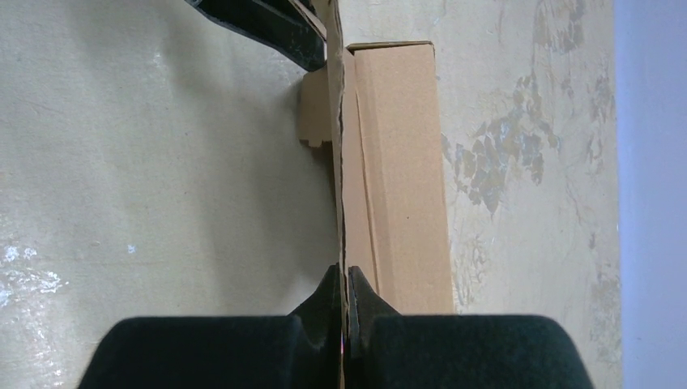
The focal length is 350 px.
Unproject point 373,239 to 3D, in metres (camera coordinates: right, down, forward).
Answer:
(0.014, 0.024, 0.210)

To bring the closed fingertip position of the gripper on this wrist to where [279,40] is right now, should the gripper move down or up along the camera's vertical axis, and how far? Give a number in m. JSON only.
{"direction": "up", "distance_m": 0.112}

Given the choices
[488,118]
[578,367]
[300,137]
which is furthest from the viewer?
[488,118]

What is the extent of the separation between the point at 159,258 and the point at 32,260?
0.066 meters

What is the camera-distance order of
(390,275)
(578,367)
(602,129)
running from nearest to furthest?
(578,367), (390,275), (602,129)

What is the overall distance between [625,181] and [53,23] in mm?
671

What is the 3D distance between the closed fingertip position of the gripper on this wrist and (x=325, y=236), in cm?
14.6

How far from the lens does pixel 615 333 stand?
534 millimetres

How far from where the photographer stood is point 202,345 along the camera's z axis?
3.3cm

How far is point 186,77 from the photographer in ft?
0.776

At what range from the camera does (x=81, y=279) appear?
8.50 inches

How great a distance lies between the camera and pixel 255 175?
263 mm

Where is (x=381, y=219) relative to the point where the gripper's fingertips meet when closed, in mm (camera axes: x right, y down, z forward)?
(21, -14, 62)

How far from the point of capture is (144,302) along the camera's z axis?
233 millimetres

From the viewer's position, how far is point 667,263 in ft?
1.668

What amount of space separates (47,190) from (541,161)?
465mm

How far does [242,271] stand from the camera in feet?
0.860

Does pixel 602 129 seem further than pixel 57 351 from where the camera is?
Yes

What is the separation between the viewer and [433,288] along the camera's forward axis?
0.762 feet

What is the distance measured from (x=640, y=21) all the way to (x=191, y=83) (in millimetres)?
593

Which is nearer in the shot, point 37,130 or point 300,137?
point 37,130

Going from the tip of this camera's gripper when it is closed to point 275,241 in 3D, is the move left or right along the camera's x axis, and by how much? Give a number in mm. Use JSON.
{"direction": "left", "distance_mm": 56}

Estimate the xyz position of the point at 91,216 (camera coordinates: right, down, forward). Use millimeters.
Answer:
(-161, 11, 216)

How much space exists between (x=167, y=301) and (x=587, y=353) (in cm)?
55.6

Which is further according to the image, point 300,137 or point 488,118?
point 488,118

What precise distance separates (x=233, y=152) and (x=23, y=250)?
134 mm

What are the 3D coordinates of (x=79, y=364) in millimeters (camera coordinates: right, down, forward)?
(-170, 103, 218)
